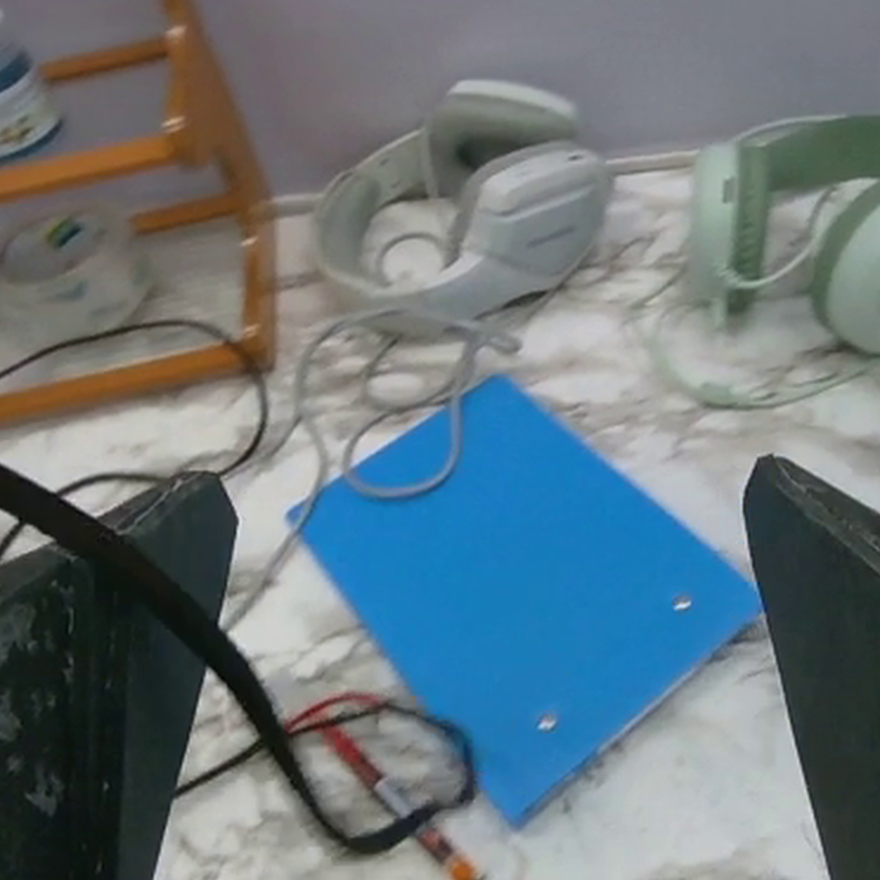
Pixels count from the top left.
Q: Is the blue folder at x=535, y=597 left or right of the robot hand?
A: right
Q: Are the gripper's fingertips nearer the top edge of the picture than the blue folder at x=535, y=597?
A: yes
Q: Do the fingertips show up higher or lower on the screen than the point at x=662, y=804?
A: higher
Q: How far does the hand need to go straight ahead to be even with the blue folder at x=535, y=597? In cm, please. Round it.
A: 13
